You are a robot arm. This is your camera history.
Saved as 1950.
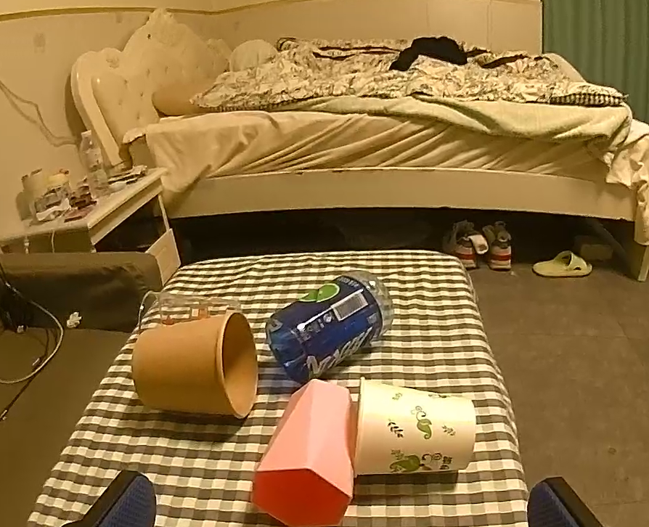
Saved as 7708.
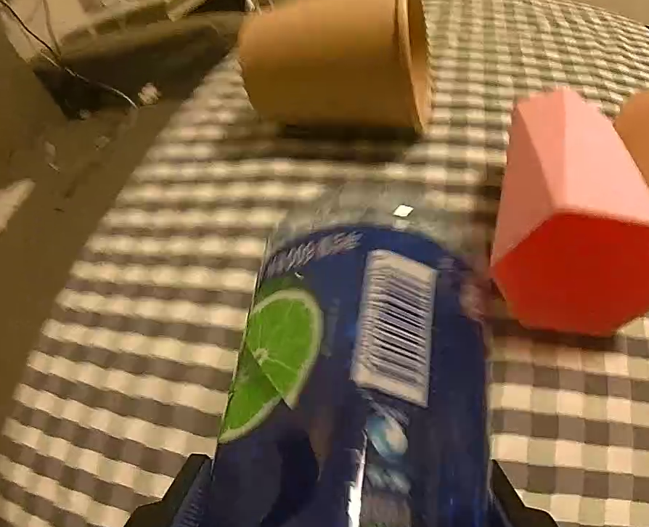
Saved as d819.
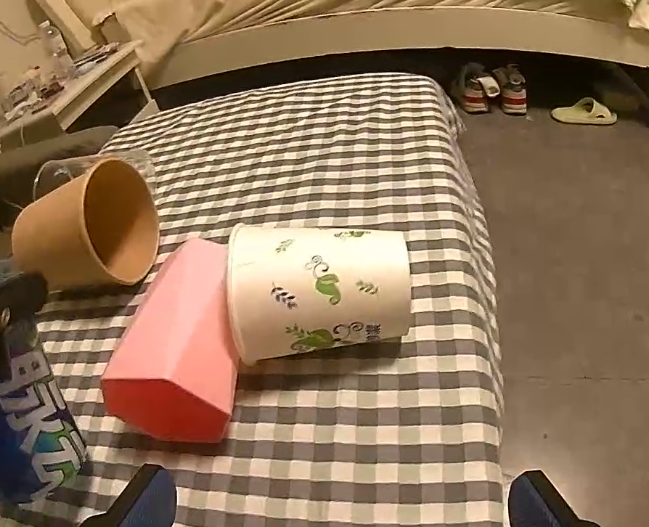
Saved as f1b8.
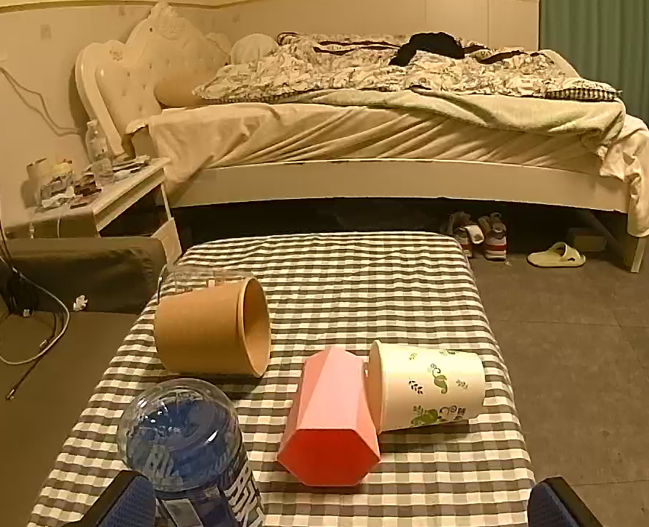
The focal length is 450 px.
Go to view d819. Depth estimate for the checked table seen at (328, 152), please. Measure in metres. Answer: 0.369
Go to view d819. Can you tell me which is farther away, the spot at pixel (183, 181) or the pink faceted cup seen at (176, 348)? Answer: spot at pixel (183, 181)
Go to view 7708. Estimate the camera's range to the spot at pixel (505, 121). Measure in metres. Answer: 0.238
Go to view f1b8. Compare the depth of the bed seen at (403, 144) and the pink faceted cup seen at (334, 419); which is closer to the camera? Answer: pink faceted cup
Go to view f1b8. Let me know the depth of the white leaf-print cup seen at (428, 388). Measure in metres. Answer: 0.299
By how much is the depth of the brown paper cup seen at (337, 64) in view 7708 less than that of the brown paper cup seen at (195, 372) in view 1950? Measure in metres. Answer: 0.125
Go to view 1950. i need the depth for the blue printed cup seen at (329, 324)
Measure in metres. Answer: 0.383
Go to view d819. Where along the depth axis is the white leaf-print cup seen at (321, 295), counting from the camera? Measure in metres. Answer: 0.194
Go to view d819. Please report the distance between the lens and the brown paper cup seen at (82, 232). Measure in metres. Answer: 0.248
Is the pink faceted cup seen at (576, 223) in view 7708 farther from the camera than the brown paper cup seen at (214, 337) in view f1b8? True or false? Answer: False
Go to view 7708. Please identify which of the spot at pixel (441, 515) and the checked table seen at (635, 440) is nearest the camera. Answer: spot at pixel (441, 515)
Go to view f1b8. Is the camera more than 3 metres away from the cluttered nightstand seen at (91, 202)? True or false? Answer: False
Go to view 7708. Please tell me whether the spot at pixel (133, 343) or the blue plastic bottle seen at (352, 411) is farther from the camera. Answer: spot at pixel (133, 343)
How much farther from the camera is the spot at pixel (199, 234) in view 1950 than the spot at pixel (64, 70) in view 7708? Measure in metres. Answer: 1.030
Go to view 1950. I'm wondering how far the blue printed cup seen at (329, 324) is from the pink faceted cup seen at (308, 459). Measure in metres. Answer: 0.152
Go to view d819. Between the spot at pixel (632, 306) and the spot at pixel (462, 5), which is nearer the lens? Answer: spot at pixel (632, 306)
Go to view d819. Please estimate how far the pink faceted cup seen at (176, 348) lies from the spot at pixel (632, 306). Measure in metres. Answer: 0.924
